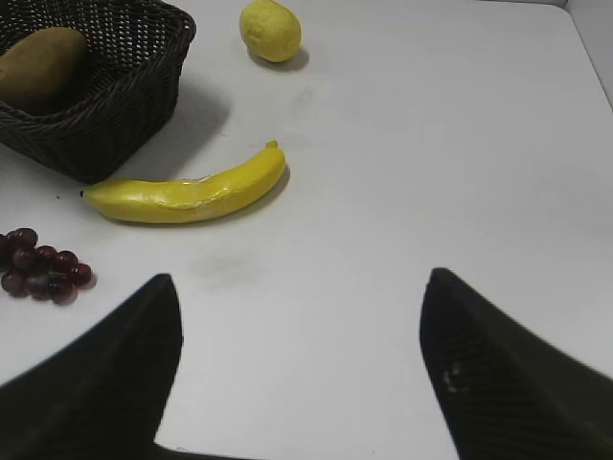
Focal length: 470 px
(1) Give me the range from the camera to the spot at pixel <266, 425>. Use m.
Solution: Roughly 0.295 m.
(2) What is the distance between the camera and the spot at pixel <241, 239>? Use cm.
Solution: Roughly 37.5 cm.
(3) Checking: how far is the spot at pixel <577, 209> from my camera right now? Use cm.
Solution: Roughly 38.1 cm.
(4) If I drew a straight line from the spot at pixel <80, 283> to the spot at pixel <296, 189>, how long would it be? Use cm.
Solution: Roughly 18.2 cm.
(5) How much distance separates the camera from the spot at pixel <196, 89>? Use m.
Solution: Roughly 0.491 m.
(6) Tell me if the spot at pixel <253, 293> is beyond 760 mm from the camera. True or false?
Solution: False.
